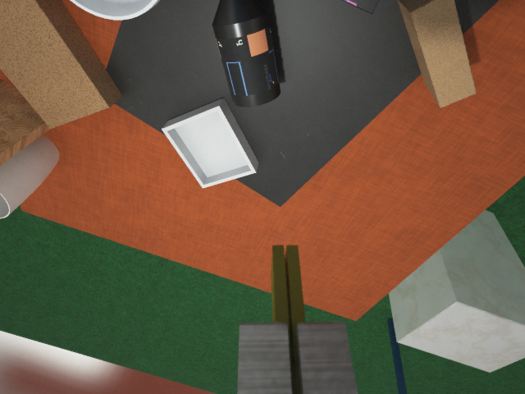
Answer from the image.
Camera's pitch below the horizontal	49 degrees
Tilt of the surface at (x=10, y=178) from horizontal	89 degrees
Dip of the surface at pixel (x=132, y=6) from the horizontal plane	71 degrees
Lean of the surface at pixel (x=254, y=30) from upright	52 degrees
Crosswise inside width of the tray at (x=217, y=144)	9.2 cm
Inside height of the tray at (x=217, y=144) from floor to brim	2.1 cm
